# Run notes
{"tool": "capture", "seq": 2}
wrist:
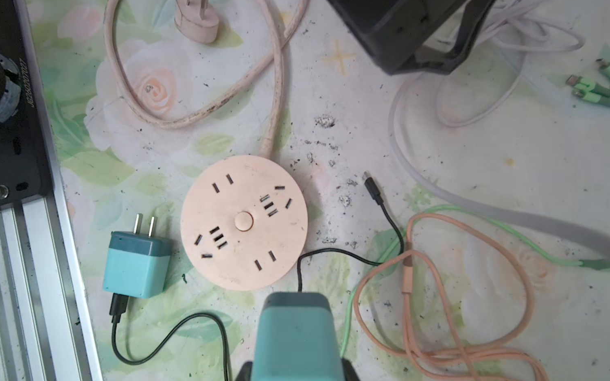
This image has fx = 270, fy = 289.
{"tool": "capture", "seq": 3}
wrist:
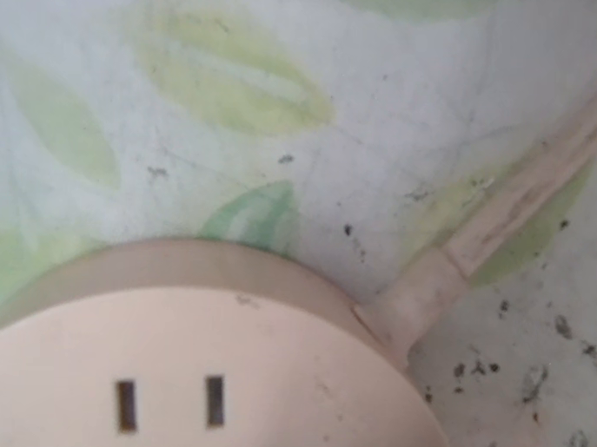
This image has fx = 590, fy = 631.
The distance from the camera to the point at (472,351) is 123 mm.
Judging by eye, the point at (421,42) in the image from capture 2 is 116 mm from the camera.
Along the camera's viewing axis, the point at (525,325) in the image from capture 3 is 123 mm out.
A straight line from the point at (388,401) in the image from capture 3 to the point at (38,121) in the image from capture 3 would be 74 mm long.
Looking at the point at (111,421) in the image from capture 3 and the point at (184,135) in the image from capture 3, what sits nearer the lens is the point at (111,421) in the image from capture 3.
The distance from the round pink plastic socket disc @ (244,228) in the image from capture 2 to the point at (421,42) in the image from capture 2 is 156 mm.
